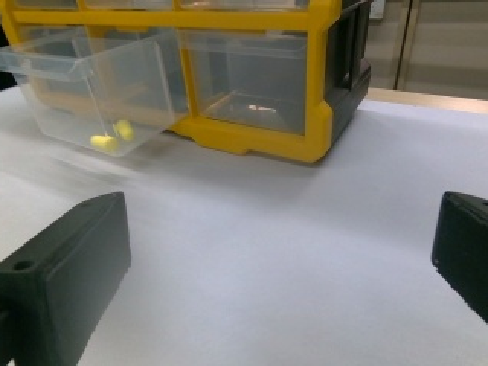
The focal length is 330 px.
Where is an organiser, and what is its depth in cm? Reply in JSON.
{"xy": [234, 72], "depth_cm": 28.0}
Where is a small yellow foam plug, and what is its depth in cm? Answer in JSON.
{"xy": [104, 142], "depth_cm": 26.5}
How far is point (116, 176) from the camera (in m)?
0.290
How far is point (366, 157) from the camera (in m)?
0.287
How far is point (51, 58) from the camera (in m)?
0.229
